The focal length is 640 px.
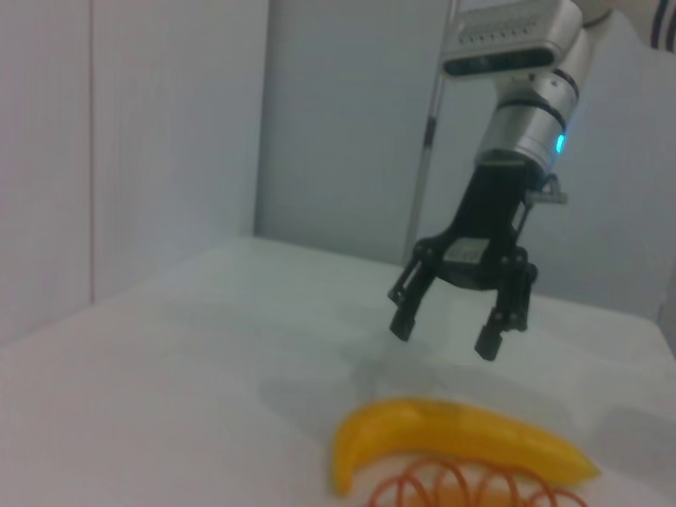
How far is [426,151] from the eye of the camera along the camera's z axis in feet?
2.979

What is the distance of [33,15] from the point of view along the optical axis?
52.6cm

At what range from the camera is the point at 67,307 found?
650mm

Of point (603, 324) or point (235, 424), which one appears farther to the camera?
point (603, 324)

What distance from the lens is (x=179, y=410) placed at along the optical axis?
0.515 metres

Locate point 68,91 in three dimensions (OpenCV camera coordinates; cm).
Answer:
(-23.6, -14.8, 58.3)

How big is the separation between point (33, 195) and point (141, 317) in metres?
0.168

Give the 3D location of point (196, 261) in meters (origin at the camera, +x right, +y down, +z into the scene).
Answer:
(-0.178, 0.007, 0.857)

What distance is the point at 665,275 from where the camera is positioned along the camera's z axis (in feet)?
2.889

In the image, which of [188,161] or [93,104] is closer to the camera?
[93,104]

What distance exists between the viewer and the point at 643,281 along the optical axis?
0.889 meters

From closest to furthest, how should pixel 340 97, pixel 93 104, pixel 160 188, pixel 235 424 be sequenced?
pixel 235 424 < pixel 93 104 < pixel 160 188 < pixel 340 97

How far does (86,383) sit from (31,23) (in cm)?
29.8

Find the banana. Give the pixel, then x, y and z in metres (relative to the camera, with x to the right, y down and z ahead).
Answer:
[454, 433], at (0.091, 0.130, 0.474)

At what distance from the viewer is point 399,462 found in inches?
18.58

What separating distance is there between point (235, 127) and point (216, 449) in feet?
1.729

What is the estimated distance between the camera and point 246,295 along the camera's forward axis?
0.765 metres

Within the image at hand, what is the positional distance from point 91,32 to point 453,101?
0.479 meters
